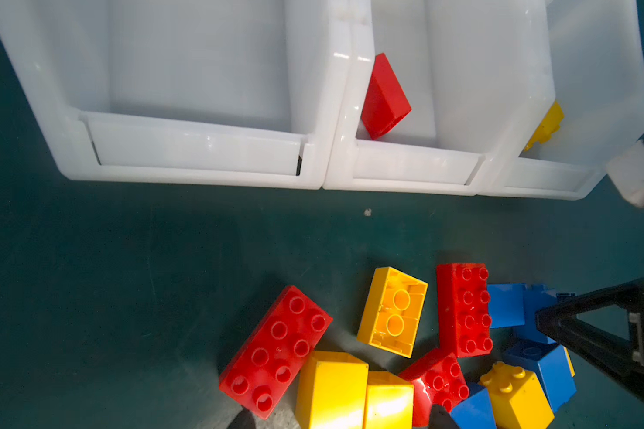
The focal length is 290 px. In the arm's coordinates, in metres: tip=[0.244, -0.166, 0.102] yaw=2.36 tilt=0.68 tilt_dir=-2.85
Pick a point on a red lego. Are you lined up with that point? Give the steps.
Red lego: pixel (259, 374)
Going straight down, the gripper lands at: (289, 354)
Error right in the image ≈ -0.017 m
Error up in the image ≈ -0.008 m
Image right, in the arm's axes = (cos(yaw), sin(yaw)) = (cos(2.36), sin(2.36)) = (-0.710, 0.704)
Image up, in the arm's axes = (-sin(yaw), cos(yaw)) = (-0.704, -0.710)
Move = error right * image right + error up * image up = -0.017 * (-0.710, 0.704) + (-0.008) * (-0.704, -0.710) = (0.018, -0.006) m
New position = tip + move = (0.244, -0.166) + (0.018, -0.006) = (0.262, -0.172) m
Length of the move = sqrt(0.018^2 + (-0.006)^2) = 0.019 m
Lined up (within 0.02 m)? 0.019 < 0.02, so yes
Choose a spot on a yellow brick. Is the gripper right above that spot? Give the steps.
Yellow brick: pixel (393, 309)
Going straight down, the gripper lands at: (289, 354)
Error right in the image ≈ 0.067 m
Error up in the image ≈ 0.021 m
Image right, in the arm's axes = (cos(yaw), sin(yaw)) = (cos(2.36), sin(2.36)) = (-0.710, 0.704)
Image up, in the arm's axes = (-sin(yaw), cos(yaw)) = (-0.704, -0.710)
Move = error right * image right + error up * image up = 0.067 * (-0.710, 0.704) + 0.021 * (-0.704, -0.710) = (-0.062, 0.032) m
New position = tip + move = (0.244, -0.166) + (-0.062, 0.032) = (0.182, -0.134) m
Length of the move = sqrt((-0.062)^2 + 0.032^2) = 0.070 m
Lined up (within 0.02 m)? 0.070 >= 0.02, so no
